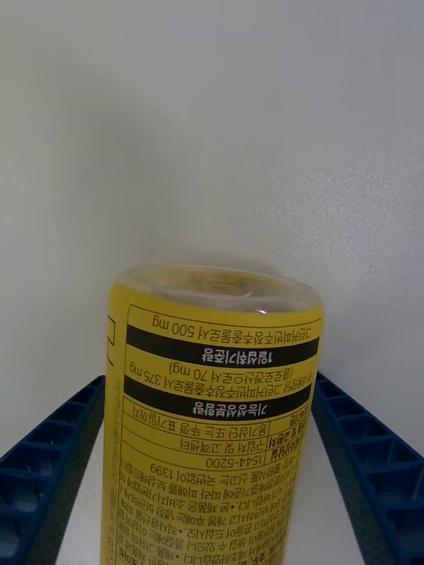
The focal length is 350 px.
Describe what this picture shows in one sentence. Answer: A yellow cylindrical container covered in upside-down Korean text sits between two dark blue ribbed gripper fingers against a plain pale surface.
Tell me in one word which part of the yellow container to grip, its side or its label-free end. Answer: Side
What's the distance from my viewpoint to the bottle near 213,414 in mm? Format: JSON Answer: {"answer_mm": 80}
how far away is the bottle near 213,414 from the spot at pixel 27,108
(in mm) Format: JSON Answer: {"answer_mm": 133}
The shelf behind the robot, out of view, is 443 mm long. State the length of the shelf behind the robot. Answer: 443 mm
Please tell me the depth of the spot at pixel 327,335 as seen from the camera. (in mm) Format: JSON Answer: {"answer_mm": 137}
Kindly provide the distance between the spot at pixel 366,291 and the spot at pixel 127,503. (in mm) Format: JSON Answer: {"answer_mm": 107}
